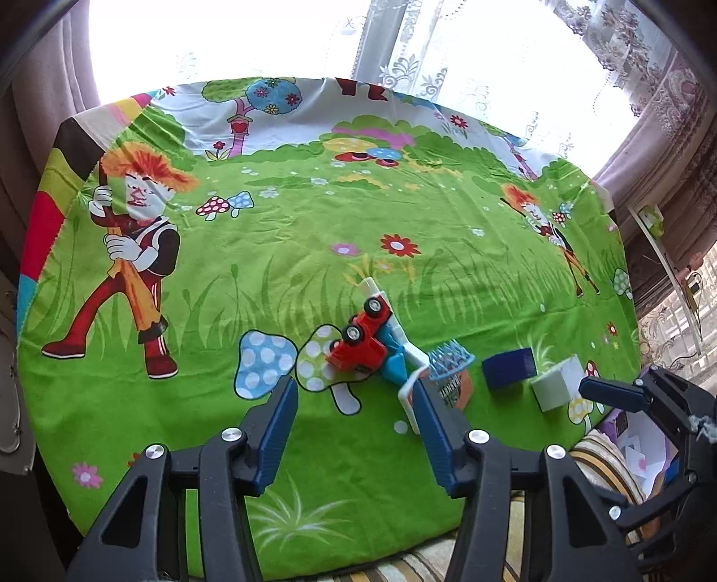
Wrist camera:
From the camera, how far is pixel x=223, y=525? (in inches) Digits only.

1.6

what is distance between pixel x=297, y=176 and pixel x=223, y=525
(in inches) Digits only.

13.2

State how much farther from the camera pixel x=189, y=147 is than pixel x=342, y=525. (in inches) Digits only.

5.5

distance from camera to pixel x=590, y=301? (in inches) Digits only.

12.8

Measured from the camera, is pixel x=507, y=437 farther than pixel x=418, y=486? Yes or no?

yes

